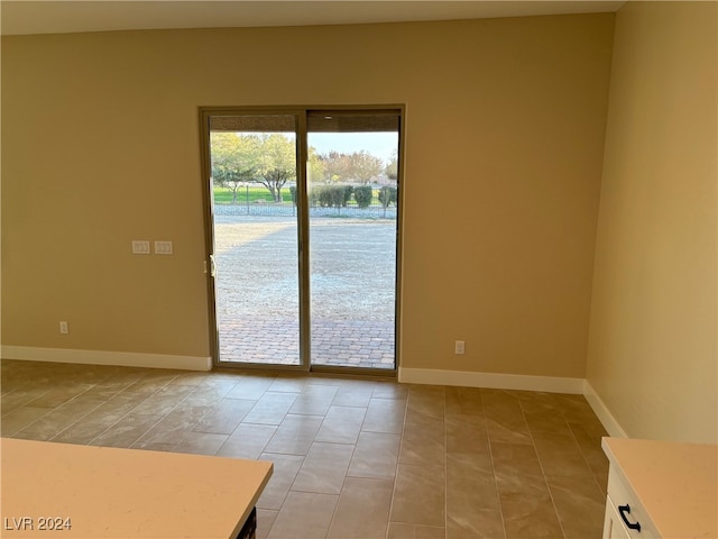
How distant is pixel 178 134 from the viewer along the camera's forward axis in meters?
3.94

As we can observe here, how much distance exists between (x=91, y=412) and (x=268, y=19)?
3.24 metres

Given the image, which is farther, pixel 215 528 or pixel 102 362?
pixel 102 362

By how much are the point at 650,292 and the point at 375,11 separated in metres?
2.62

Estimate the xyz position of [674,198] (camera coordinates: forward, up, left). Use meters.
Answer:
(2.41, 0.37, -1.64)

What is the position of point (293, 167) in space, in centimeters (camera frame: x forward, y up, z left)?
(397, 87, 56)

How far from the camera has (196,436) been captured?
3104mm

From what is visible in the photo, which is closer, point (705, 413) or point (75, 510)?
point (75, 510)

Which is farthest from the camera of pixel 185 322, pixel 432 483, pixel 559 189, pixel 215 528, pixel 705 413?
pixel 185 322

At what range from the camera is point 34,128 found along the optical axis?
4105mm

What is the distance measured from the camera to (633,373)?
2.86m

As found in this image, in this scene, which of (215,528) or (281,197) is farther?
(281,197)

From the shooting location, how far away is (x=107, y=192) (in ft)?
13.5

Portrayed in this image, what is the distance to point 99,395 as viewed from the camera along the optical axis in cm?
371

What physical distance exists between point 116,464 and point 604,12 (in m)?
3.98

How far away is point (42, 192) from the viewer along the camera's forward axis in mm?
4195

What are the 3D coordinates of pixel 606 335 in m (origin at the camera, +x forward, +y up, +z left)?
(3.33, -0.47, -1.78)

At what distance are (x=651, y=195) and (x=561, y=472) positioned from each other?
1.69 metres

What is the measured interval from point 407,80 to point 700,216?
2.26m

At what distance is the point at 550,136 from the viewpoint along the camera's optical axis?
352 centimetres

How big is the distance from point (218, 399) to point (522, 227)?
9.06ft

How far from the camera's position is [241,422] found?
10.8 feet

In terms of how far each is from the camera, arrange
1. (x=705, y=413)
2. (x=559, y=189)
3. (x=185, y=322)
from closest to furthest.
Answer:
(x=705, y=413) → (x=559, y=189) → (x=185, y=322)
